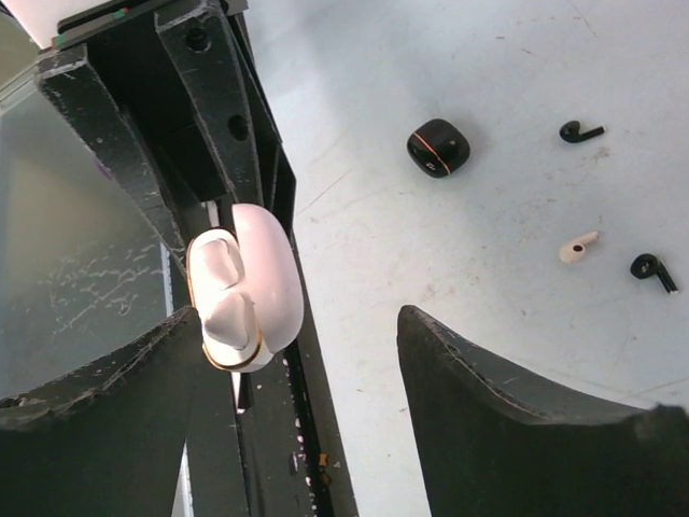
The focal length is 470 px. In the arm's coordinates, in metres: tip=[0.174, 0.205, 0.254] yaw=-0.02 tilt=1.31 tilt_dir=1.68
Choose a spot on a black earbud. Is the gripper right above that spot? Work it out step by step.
Black earbud: pixel (570, 135)
Spot straight below the gripper: (297, 314)
Gap right in the image: about 0.127 m
Gap up in the image: about 0.190 m
Image right, in the arm's axes = (cos(yaw), sin(yaw)) = (cos(-0.02), sin(-0.02)) = (1.000, -0.020)
Image up, in the arm's axes = (-sin(yaw), cos(yaw)) = (0.020, 1.000)
Move = gap right * image right + gap up * image up = 0.127 * (1.000, -0.020) + 0.190 * (0.020, 1.000) = (0.131, 0.187) m
Goal = tip + move = (0.174, 0.205) + (0.131, 0.187) = (0.305, 0.392) m
Length of the move = sqrt(0.131^2 + 0.187^2) = 0.228 m
Lined up (within 0.02 m)? 0.228 >= 0.02, so no
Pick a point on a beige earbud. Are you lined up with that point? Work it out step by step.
Beige earbud: pixel (573, 248)
Spot straight below the gripper: (297, 314)
Gap right in the image: about 0.109 m
Gap up in the image: about 0.094 m
Image right, in the arm's axes = (cos(yaw), sin(yaw)) = (cos(-0.02), sin(-0.02)) = (1.000, -0.020)
Image up, in the arm's axes = (-sin(yaw), cos(yaw)) = (0.020, 1.000)
Move = gap right * image right + gap up * image up = 0.109 * (1.000, -0.020) + 0.094 * (0.020, 1.000) = (0.111, 0.092) m
Goal = tip + move = (0.174, 0.205) + (0.111, 0.092) = (0.285, 0.297) m
Length of the move = sqrt(0.111^2 + 0.092^2) = 0.144 m
Lined up (within 0.02 m)? 0.144 >= 0.02, so no
